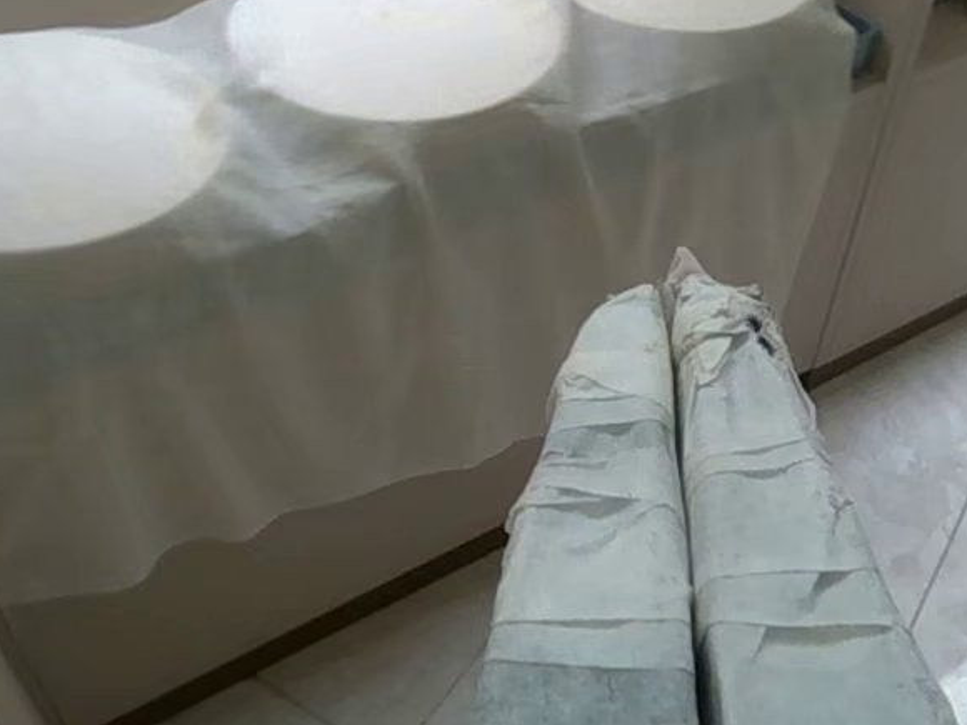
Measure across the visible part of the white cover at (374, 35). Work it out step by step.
True size ≈ 25.0 cm
Endpoints: (225, 35), (566, 35)
Size in pixels = 566 - 225 = 341 px
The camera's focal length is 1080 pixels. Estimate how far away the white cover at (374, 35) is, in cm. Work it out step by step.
Distance = focal length × true size / size in pixels = 1080 × 25.0 / 341 = 79.2 cm
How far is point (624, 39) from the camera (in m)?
0.829
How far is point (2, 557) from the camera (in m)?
0.692
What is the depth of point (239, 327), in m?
0.694
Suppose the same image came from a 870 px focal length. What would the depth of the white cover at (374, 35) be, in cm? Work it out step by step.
Distance = focal length × true size / size in pixels = 870 × 25.0 / 341 = 63.8 cm
